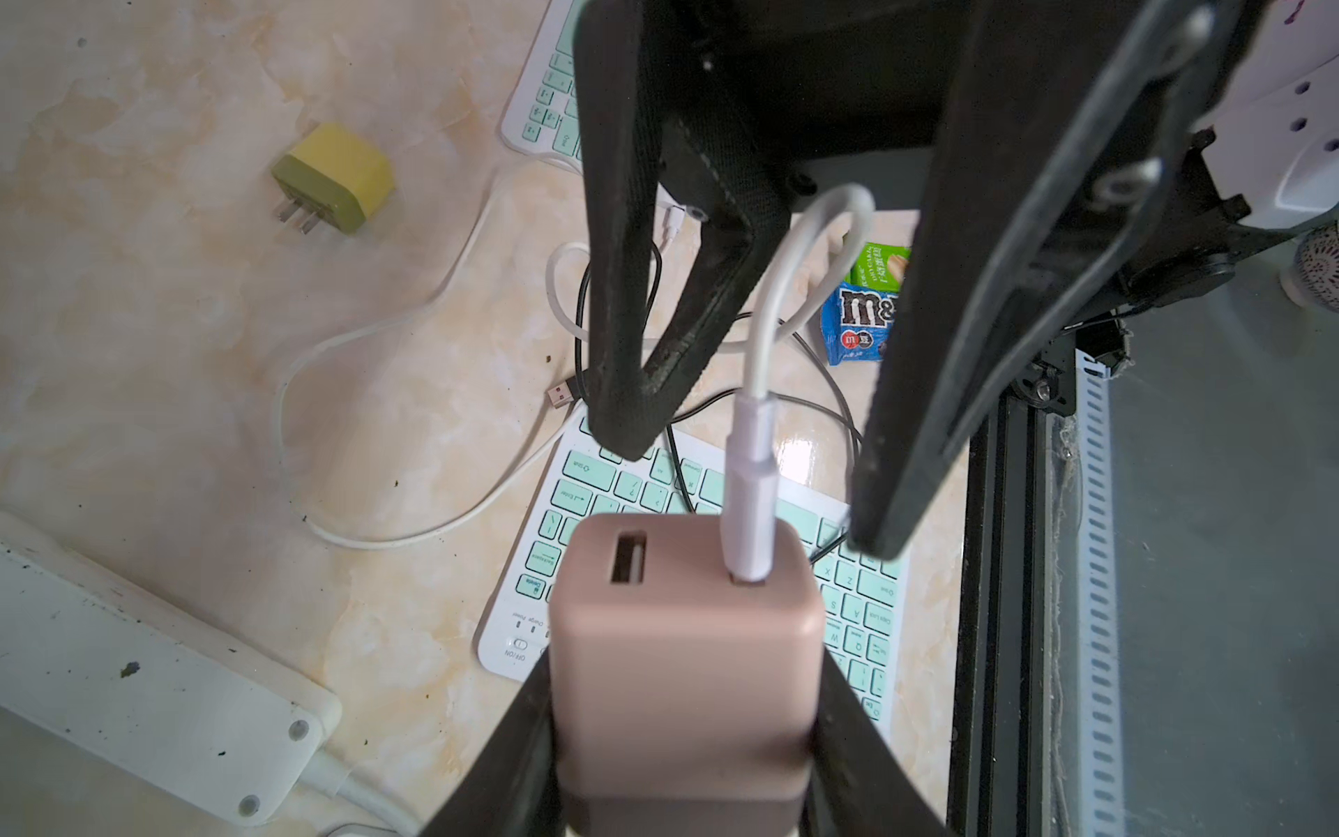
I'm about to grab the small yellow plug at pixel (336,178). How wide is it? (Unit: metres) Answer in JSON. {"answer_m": 0.064}
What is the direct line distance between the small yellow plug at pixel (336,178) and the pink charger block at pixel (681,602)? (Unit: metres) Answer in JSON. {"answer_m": 0.311}
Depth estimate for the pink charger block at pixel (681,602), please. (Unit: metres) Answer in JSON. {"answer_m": 0.066}
